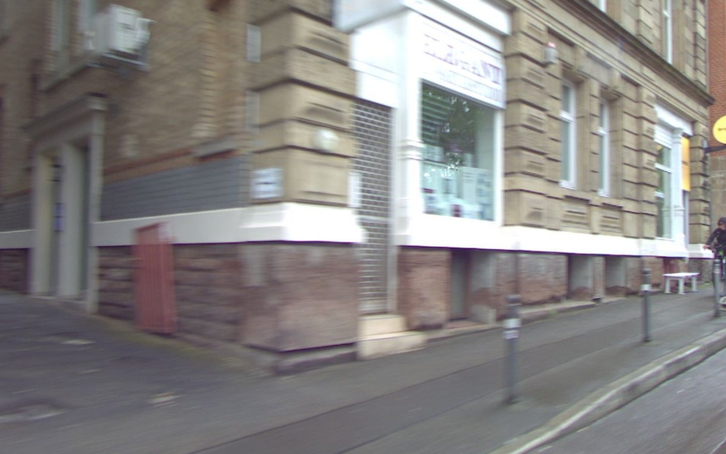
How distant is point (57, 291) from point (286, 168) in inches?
246

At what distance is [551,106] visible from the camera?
9.51 m

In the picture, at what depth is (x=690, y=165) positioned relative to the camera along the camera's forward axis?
15.8m

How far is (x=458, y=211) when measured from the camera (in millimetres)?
8409

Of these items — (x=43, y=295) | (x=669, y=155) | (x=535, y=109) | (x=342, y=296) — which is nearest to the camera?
(x=342, y=296)

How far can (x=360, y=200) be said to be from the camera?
7.14 meters

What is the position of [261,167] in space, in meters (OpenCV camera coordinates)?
(-1.03, -0.58, 5.95)

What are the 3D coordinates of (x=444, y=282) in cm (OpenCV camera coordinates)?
(103, 67, 741)

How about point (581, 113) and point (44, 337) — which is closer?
point (44, 337)

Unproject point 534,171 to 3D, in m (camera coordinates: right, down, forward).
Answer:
(2.66, -0.83, 9.15)

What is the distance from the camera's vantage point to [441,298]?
290 inches

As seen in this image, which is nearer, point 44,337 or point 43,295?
point 44,337

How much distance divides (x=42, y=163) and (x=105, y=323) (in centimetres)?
453

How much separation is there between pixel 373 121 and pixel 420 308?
240cm

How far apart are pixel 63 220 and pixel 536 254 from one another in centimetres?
780

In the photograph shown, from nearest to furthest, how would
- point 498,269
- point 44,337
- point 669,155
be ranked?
1. point 44,337
2. point 498,269
3. point 669,155

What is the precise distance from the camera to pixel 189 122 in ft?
23.4

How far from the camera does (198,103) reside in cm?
699

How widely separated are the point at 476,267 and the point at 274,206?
3.90 metres

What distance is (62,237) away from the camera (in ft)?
32.4

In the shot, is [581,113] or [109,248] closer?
[109,248]

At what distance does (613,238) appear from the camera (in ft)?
38.0

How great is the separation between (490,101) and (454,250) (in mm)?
2277
